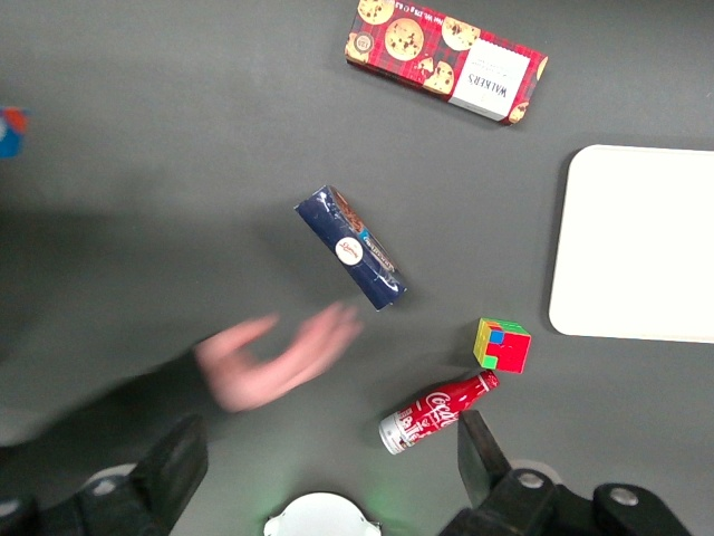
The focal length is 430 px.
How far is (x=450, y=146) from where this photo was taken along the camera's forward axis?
0.55 metres

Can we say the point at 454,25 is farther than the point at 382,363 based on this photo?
No

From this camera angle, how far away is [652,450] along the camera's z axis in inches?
25.41

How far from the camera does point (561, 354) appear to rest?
2.009 ft

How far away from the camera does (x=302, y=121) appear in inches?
21.20

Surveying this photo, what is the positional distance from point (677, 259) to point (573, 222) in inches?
6.07

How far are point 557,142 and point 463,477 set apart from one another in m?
0.52

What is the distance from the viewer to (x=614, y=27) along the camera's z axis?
1.700 ft

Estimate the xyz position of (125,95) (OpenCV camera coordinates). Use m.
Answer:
(-0.289, -0.220, 0.530)

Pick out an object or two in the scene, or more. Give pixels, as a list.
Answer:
- tray [643,241]
- cookie box [349,248]

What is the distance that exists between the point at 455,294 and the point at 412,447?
25.1cm

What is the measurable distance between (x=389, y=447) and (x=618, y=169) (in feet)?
1.58

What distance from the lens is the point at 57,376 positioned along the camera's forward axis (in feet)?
1.91

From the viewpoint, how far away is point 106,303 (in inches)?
22.99

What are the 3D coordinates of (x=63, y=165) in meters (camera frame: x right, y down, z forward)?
(-0.380, -0.138, 0.549)

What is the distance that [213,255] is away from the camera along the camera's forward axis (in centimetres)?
57.6

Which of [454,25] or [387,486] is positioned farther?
[387,486]
